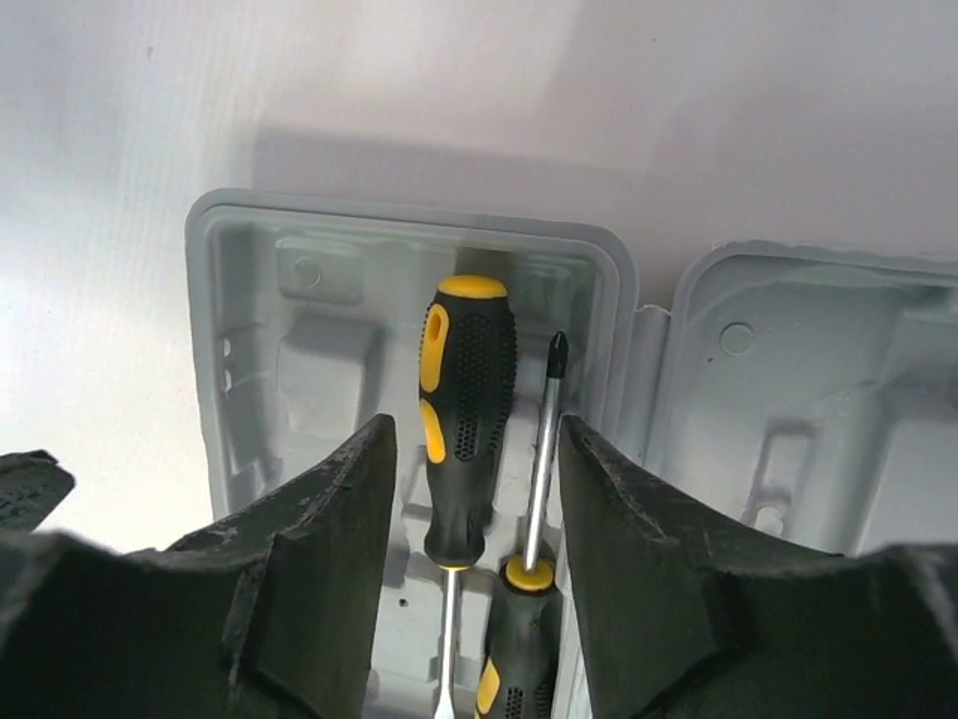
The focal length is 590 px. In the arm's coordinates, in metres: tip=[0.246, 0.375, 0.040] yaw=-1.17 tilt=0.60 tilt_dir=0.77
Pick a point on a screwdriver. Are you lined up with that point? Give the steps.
Screwdriver: at (464, 405)
Going straight down, the gripper lands at: (477, 423)
Offset right in the picture ~ -0.003 m
Offset up in the picture ~ 0.004 m
Picture right, in the arm's axes = (cos(yaw), sin(yaw)) = (cos(-1.17), sin(-1.17)) = (0.390, -0.921)
Picture up, in the arm's axes = (-sin(yaw), cos(yaw)) = (0.921, 0.390)
Move = offset right * picture right + offset up * picture up = -0.003 * (0.390, -0.921) + 0.004 * (0.921, 0.390) = (0.003, 0.004) m
Goal = tip + move = (0.246, 0.375) + (0.003, 0.004) = (0.249, 0.379) m
Length of the move = sqrt(0.003**2 + 0.004**2) = 0.005 m
Lined up (within 0.02 m)? 0.005 < 0.02, so yes
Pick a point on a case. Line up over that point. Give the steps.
Case: at (240, 300)
Going straight down, the gripper lands at: (477, 423)
Offset right in the picture ~ -0.075 m
Offset up in the picture ~ 0.024 m
Picture right, in the arm's axes = (cos(yaw), sin(yaw)) = (cos(-1.17), sin(-1.17)) = (0.390, -0.921)
Picture up, in the arm's axes = (-sin(yaw), cos(yaw)) = (0.921, 0.390)
Move = offset right * picture right + offset up * picture up = -0.075 * (0.390, -0.921) + 0.024 * (0.921, 0.390) = (-0.007, 0.078) m
Goal = tip + move = (0.246, 0.375) + (-0.007, 0.078) = (0.239, 0.453) m
Length of the move = sqrt((-0.007)**2 + 0.078**2) = 0.078 m
Lined up before moving (within 0.02 m)? 0.078 >= 0.02, so no
